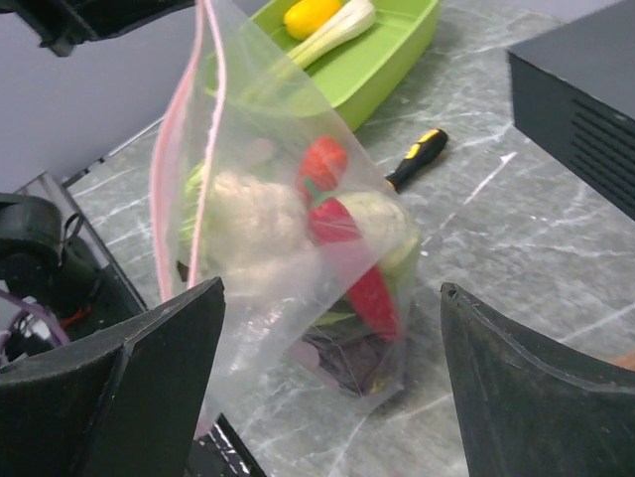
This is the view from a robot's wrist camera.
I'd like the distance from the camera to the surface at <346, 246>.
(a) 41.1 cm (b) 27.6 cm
b

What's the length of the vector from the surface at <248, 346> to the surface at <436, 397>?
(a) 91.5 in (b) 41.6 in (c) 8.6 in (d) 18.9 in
c

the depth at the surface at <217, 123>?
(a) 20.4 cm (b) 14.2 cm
a

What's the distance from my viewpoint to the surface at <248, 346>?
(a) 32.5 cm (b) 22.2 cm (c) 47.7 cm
b

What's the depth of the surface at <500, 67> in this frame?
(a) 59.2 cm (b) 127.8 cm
a

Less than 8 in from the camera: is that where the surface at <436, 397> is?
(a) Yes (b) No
b

